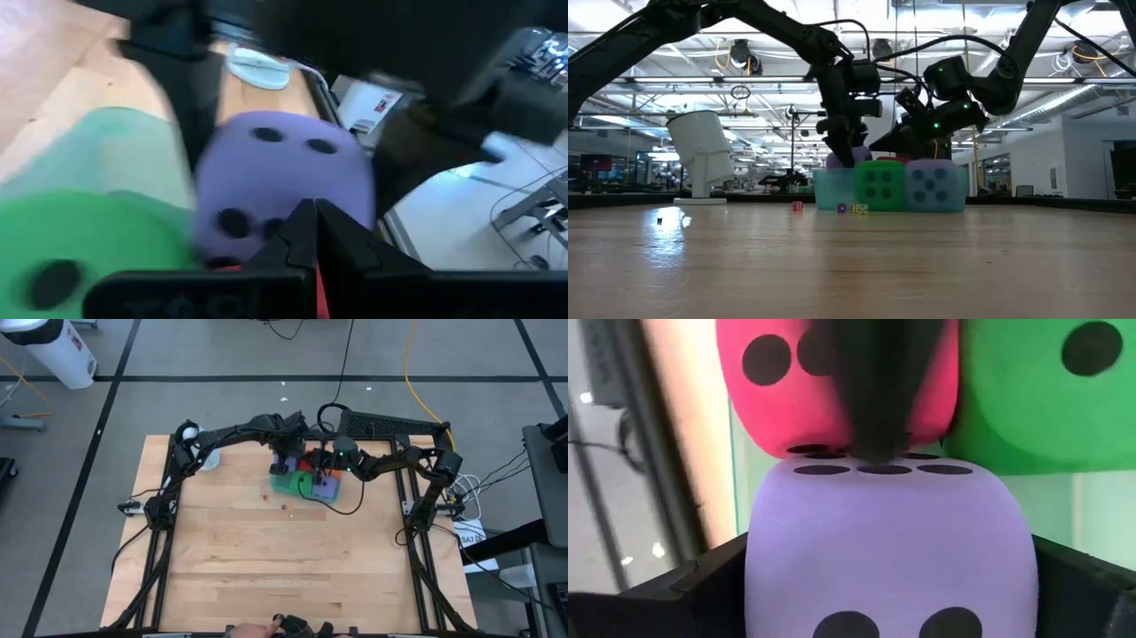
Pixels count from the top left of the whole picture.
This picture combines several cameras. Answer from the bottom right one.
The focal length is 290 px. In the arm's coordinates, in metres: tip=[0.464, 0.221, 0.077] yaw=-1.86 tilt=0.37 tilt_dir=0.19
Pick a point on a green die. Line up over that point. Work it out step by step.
Green die: at (1048, 398)
Going straight down, the gripper lands at: (881, 531)
Gap right in the picture ≈ 0.049 m
Gap up in the picture ≈ 0.043 m
Picture right, in the arm's axes = (cos(yaw), sin(yaw)) = (cos(-1.86), sin(-1.86)) = (-0.285, -0.958)
Picture up, in the arm's axes = (-sin(yaw), cos(yaw)) = (0.958, -0.285)
Move = gap right × picture right + gap up × picture up = 0.049 × (-0.285, -0.958) + 0.043 × (0.958, -0.285) = (0.027, -0.059) m
New position = tip + move = (0.464, 0.221) + (0.027, -0.059) = (0.491, 0.162) m
Distance to move = √(0.027² + (-0.059)²) = 0.065 m
Lined up to begin with (within 0.02 m)? 0.065 ≥ 0.02, so no
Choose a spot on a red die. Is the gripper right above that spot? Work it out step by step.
Red die: at (790, 398)
Going straight down, the gripper lands at: (881, 531)
Gap right in the picture ≈ -0.021 m
Gap up in the picture ≈ 0.041 m
Picture right, in the arm's axes = (cos(yaw), sin(yaw)) = (cos(-1.86), sin(-1.86)) = (-0.285, -0.958)
Picture up, in the arm's axes = (-sin(yaw), cos(yaw)) = (0.958, -0.285)
Move = gap right × picture right + gap up × picture up = -0.021 × (-0.285, -0.958) + 0.041 × (0.958, -0.285) = (0.045, 0.008) m
New position = tip + move = (0.464, 0.221) + (0.045, 0.008) = (0.509, 0.229) m
Distance to move = √(0.045² + 0.008²) = 0.046 m
Lined up (within 0.02 m)? 0.046 ≥ 0.02, so no
